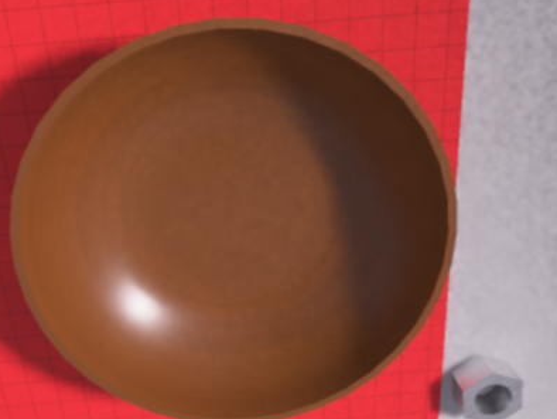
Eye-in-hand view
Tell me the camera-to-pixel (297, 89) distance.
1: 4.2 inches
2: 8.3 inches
2
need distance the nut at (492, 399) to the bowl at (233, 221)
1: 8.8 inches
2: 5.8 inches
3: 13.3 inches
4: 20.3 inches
2
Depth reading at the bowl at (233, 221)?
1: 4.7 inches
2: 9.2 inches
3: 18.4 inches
2
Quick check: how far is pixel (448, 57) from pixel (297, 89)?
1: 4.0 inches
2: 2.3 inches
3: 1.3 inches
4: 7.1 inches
2
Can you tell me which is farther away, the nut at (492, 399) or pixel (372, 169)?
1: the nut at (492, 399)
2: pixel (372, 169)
1
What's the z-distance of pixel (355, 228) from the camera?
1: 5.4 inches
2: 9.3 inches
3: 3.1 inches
2
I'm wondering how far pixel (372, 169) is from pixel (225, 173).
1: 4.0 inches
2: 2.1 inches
2
